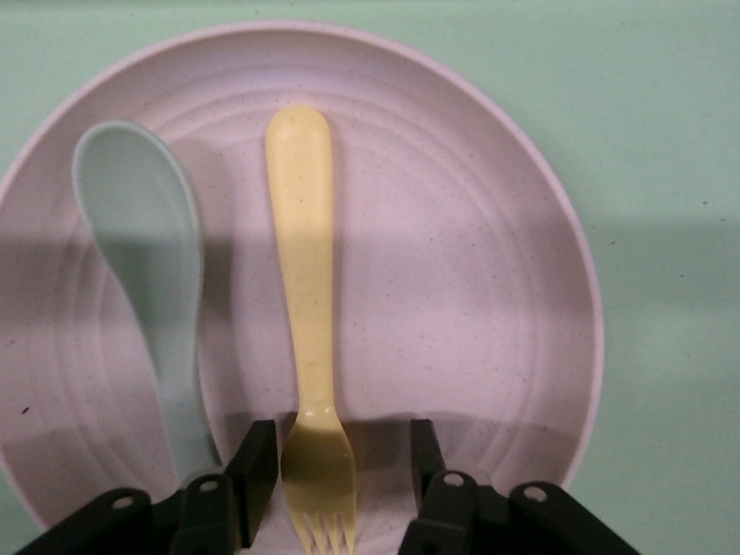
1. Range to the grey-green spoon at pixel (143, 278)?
0.144m
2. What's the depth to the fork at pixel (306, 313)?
0.149m
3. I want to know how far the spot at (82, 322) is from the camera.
0.156m
